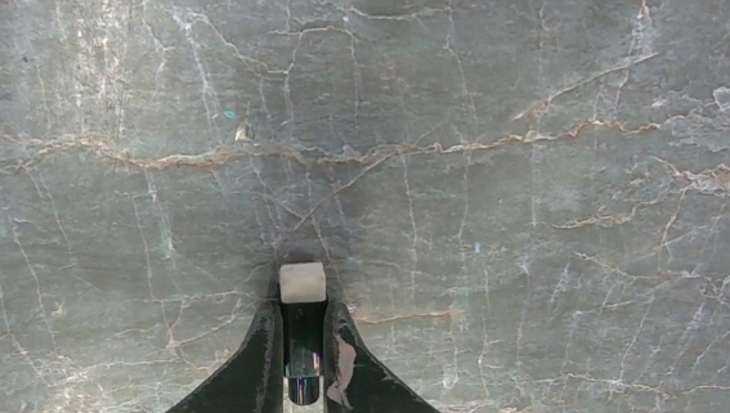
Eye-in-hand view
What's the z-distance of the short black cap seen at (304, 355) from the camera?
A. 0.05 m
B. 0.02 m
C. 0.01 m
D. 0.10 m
D

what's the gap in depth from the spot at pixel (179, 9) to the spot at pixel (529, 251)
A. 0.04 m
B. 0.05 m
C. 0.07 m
A

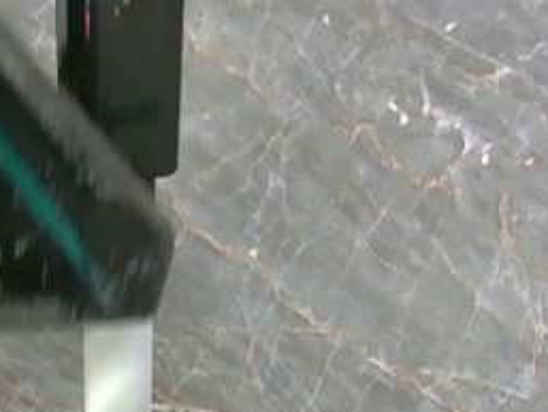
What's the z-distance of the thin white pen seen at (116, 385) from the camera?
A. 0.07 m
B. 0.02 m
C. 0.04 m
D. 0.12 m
D

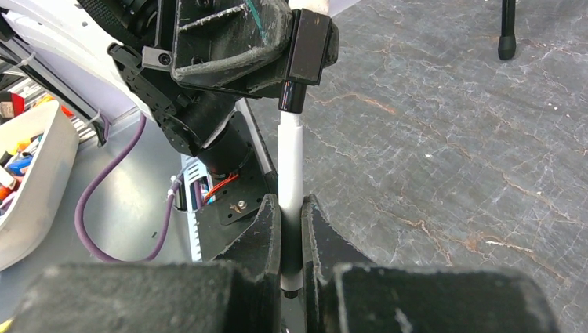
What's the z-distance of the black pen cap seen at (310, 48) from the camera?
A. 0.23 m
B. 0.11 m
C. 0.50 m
B

